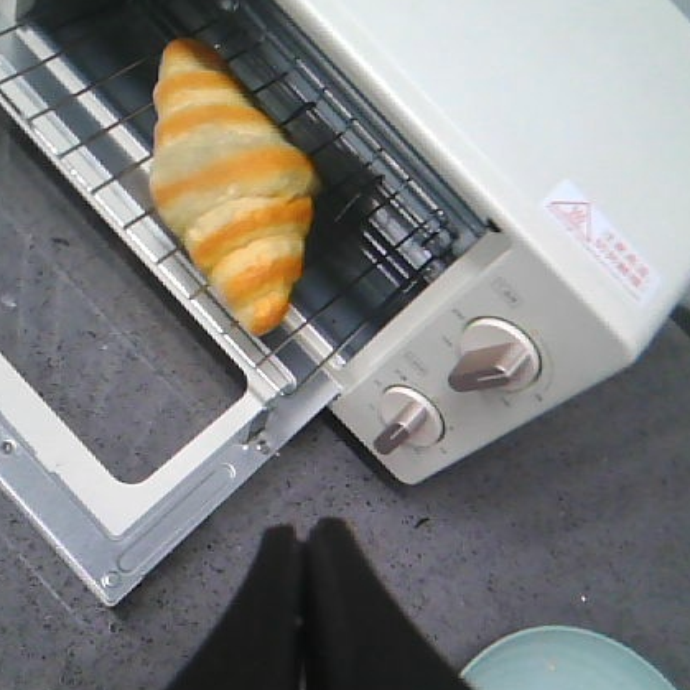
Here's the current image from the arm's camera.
the bread span: 12.1 cm.
true width of the bread: 6.6 cm.
camera depth of the bread: 36.2 cm.
